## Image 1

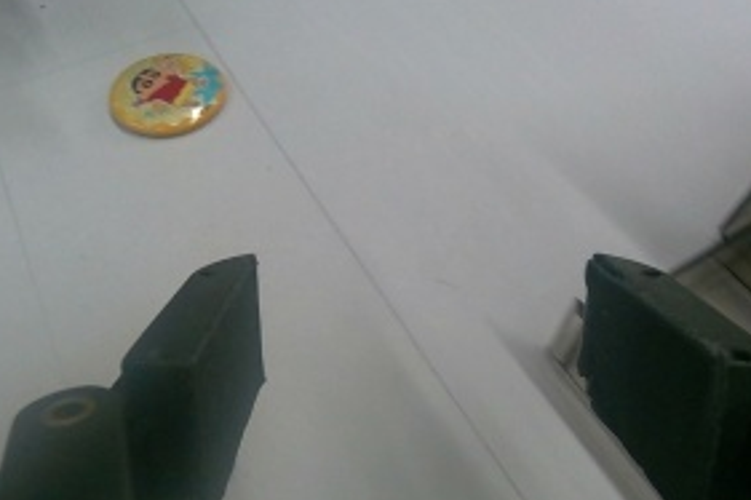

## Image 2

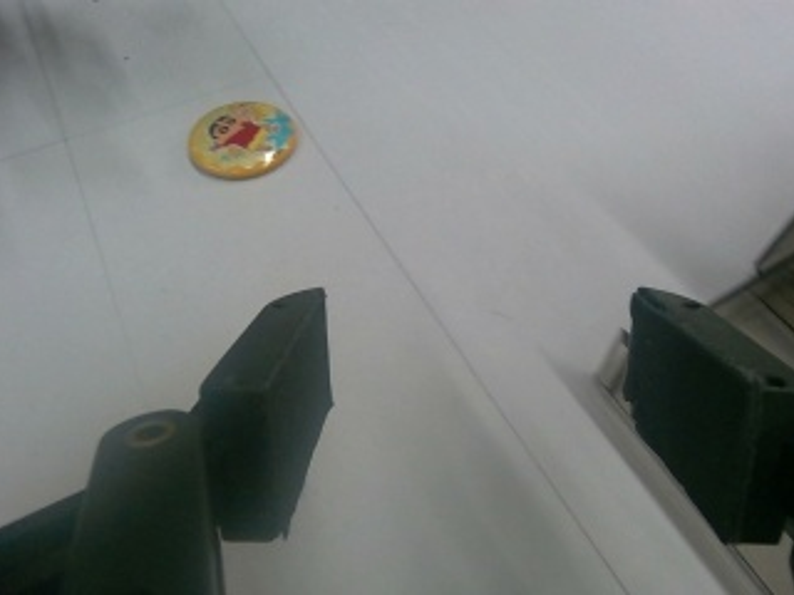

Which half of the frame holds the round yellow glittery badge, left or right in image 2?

Left

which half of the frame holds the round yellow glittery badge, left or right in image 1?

Left

